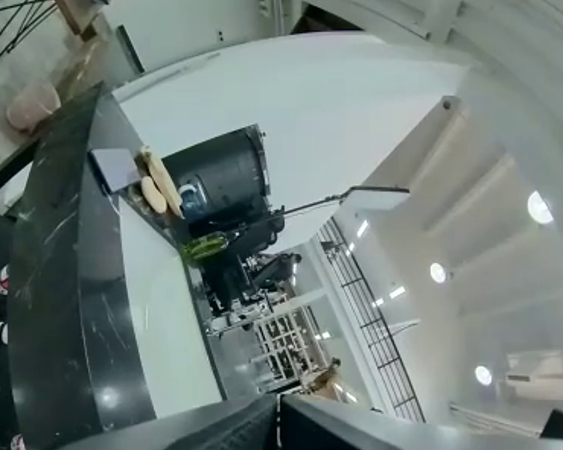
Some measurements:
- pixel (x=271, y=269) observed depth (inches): 100.4
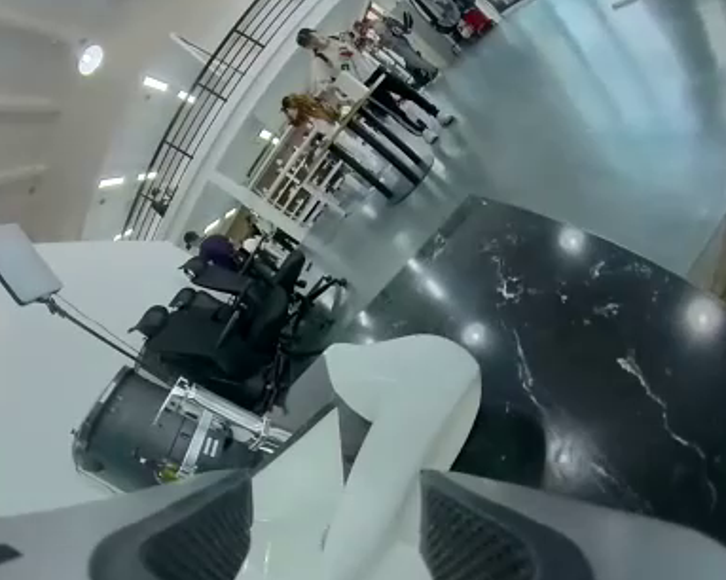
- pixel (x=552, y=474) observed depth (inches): 4.8
